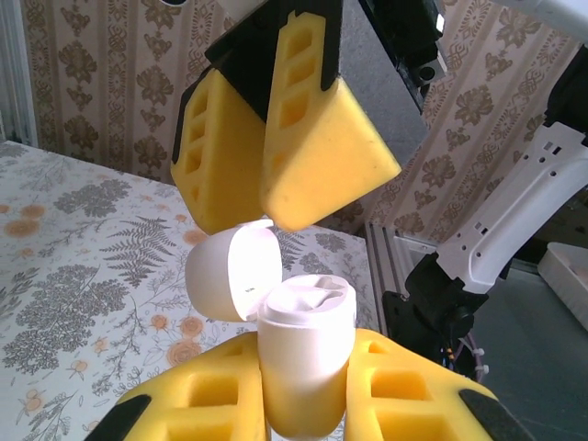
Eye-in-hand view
pixel (322, 299) z distance from camera (centimeters): 8
pixel (19, 275) distance from viewpoint (centimeters): 44
depth to pixel (470, 119) (centimeters): 65
